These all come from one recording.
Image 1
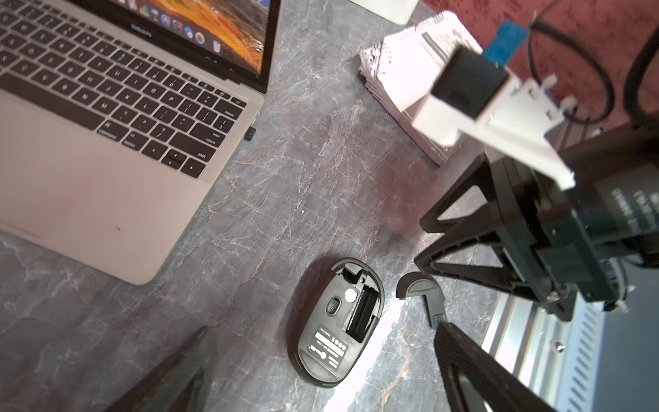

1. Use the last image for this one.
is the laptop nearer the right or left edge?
Left
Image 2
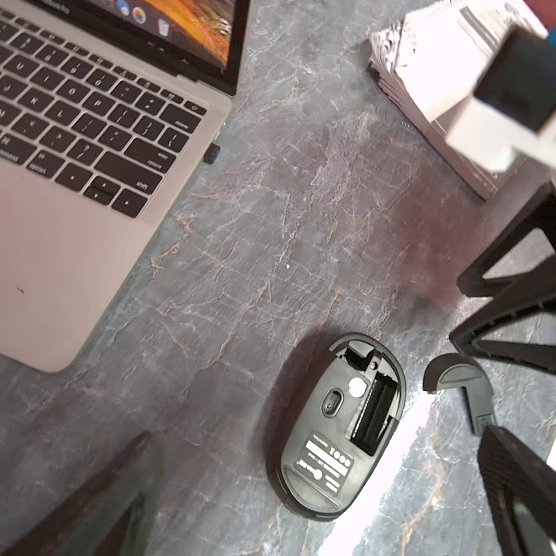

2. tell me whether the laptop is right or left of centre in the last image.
Left
